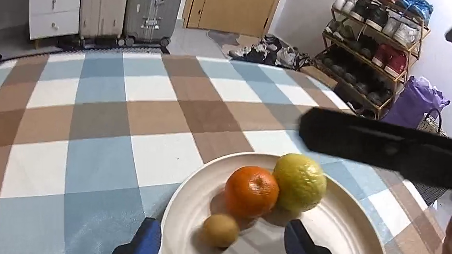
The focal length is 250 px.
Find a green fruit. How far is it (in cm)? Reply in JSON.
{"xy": [300, 177], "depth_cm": 19.2}
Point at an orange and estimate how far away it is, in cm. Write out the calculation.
Location: (252, 190)
Edges: (225, 192), (278, 192)
Span in pixels = 278 - 225 = 53 px
Real span ≈ 4.2 cm
Depth = focal length · real span / span in pixels = 250 · 4.2 / 53 = 19.8 cm
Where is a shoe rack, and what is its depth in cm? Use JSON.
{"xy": [415, 50], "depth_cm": 107.3}
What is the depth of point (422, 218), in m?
0.28
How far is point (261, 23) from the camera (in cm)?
226.8
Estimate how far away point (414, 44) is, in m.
1.01
